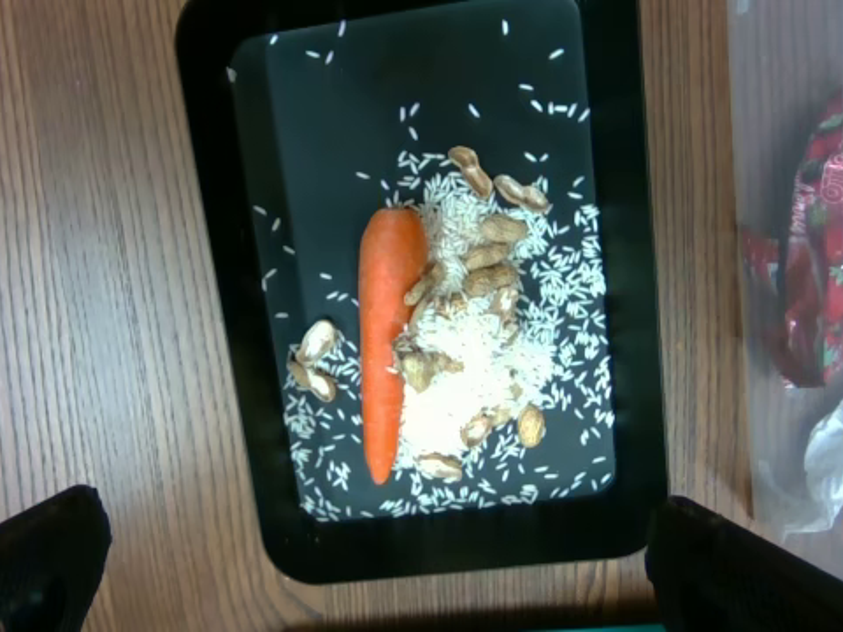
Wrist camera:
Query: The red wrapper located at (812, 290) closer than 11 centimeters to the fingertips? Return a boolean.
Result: False
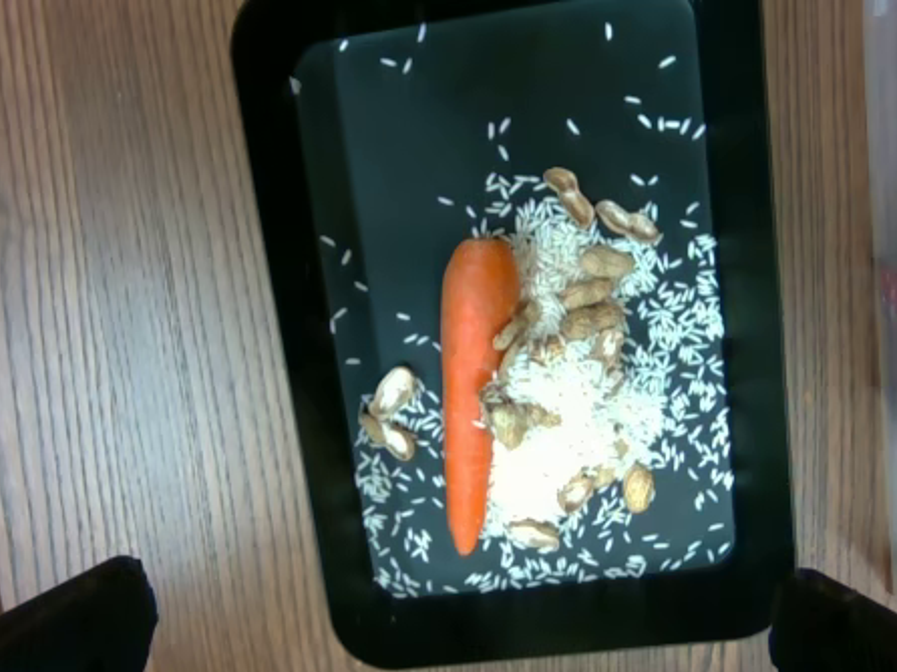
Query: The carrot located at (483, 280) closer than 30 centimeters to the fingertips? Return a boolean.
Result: True
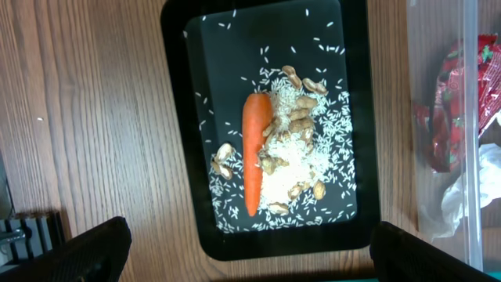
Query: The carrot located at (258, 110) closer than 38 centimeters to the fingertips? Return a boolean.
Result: True
